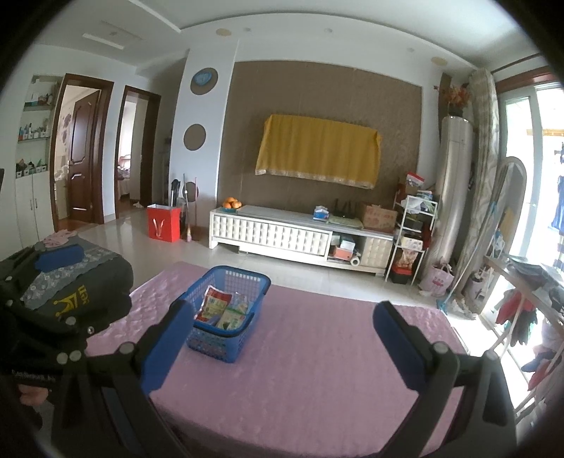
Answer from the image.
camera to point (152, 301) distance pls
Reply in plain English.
Its depth is about 56 centimetres.
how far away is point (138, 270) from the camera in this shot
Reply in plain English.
Roughly 142 centimetres.
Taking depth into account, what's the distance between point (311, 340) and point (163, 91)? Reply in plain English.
approx 380 centimetres
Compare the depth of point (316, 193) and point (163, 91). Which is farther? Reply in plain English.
Point (163, 91) is more distant.
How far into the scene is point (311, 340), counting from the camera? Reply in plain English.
Depth: 52 centimetres.
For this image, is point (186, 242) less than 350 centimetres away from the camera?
Yes
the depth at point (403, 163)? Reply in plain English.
Depth: 175 centimetres.
